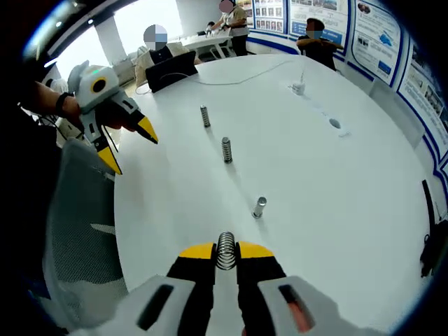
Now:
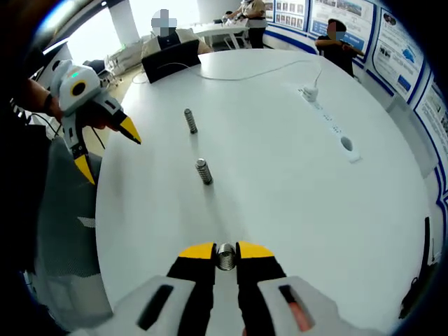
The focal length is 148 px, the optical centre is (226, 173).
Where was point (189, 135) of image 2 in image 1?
[204, 129]
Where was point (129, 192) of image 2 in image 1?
[151, 183]
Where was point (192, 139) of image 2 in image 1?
[207, 132]
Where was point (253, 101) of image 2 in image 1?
[251, 99]
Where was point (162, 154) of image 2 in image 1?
[180, 147]
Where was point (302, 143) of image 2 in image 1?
[298, 127]
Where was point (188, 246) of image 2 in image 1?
[217, 219]
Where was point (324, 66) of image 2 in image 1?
[307, 64]
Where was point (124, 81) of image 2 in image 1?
hidden
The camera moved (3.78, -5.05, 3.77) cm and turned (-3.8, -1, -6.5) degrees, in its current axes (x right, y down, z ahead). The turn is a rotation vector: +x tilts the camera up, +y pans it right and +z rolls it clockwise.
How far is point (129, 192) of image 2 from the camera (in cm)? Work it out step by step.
Match in image 1: (151, 183)
Lens distortion: too large to triangulate
Depth by eye: about 23.7 cm
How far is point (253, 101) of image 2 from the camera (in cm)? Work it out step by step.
Match in image 1: (251, 99)
Lens distortion: too large to triangulate
Depth by eye: about 32.8 cm
